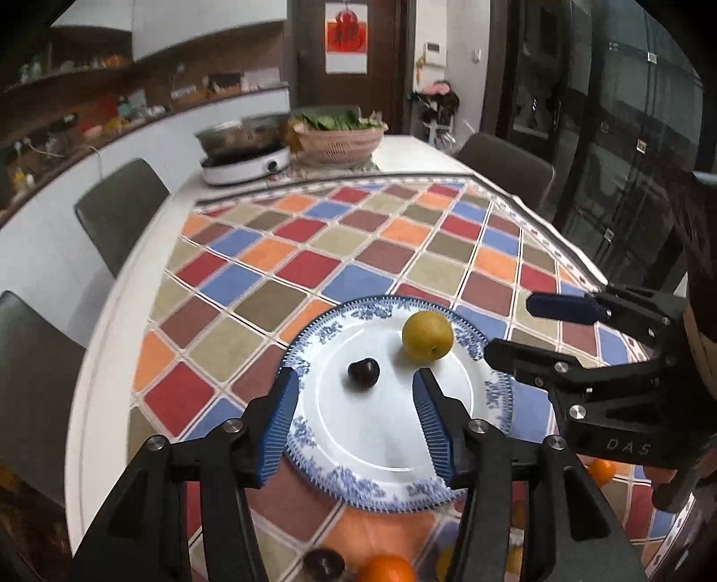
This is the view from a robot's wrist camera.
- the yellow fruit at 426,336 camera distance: 23.3cm
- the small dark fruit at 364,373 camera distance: 22.8cm
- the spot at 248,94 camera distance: 124.1cm
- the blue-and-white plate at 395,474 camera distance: 18.1cm
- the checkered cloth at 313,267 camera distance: 36.1cm
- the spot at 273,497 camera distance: 17.0cm
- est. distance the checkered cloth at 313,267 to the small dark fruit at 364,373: 18.1cm
